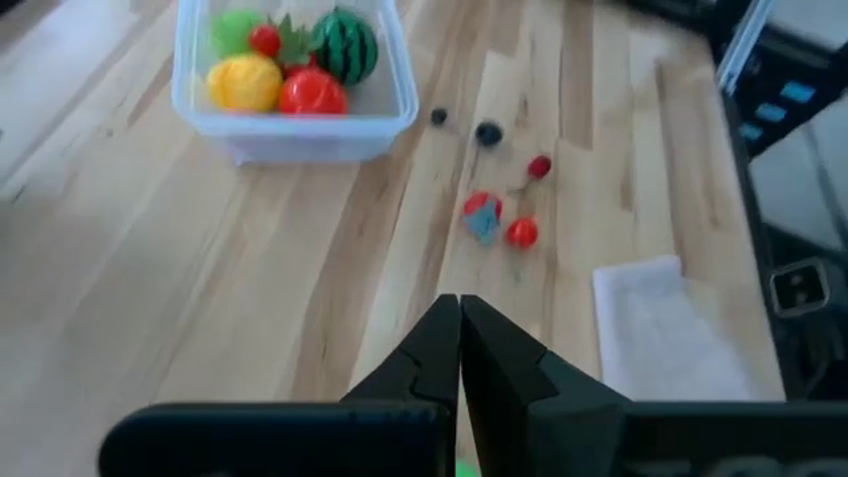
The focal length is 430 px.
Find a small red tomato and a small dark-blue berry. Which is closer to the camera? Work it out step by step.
Small red tomato: pixel (313, 92), depth ≈ 34.0 cm
Small dark-blue berry: pixel (490, 134), depth ≈ 40.5 cm
Compare the depths: 34.0 < 40.5
Answer: small red tomato
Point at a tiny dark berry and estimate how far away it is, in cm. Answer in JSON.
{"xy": [440, 113], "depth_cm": 41.1}
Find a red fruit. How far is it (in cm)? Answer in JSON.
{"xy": [263, 39], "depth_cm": 34.6}
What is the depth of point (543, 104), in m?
0.466
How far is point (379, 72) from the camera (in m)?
0.406
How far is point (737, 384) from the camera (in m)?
0.350
